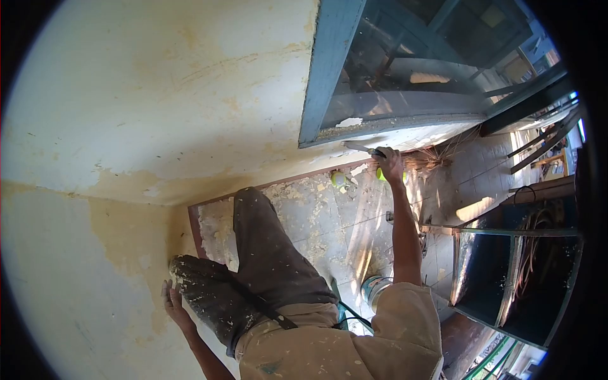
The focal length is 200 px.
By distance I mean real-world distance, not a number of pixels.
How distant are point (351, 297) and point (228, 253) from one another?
2.286 feet

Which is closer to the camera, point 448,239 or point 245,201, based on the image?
point 245,201

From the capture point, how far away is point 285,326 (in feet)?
1.14

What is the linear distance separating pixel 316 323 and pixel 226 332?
24.7cm

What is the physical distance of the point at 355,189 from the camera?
98.6 centimetres

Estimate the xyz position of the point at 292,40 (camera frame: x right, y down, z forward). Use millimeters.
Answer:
(-1, -148, 148)

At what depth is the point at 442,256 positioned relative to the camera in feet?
3.10

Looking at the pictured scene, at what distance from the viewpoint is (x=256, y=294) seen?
0.43 m

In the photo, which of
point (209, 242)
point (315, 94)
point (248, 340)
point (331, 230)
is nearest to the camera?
point (315, 94)

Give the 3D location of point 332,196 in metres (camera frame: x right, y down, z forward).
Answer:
(0.200, 0.021, 0.979)

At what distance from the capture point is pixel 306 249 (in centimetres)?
94.7

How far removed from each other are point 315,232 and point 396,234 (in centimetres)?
56.6

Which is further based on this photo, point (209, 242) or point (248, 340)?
point (209, 242)

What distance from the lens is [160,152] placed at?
271mm

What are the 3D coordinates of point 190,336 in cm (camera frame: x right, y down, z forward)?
(-24.7, 34.9, 32.5)

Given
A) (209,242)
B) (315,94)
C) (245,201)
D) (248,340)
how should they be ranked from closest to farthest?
(315,94)
(248,340)
(245,201)
(209,242)

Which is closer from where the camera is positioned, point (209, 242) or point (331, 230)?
point (209, 242)

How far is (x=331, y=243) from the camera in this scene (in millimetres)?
957

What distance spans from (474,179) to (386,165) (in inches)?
49.68

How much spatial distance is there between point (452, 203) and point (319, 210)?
94.0cm

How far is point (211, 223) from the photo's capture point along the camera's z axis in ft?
2.95

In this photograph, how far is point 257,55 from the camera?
0.511 ft

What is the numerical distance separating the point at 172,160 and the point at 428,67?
1756 mm
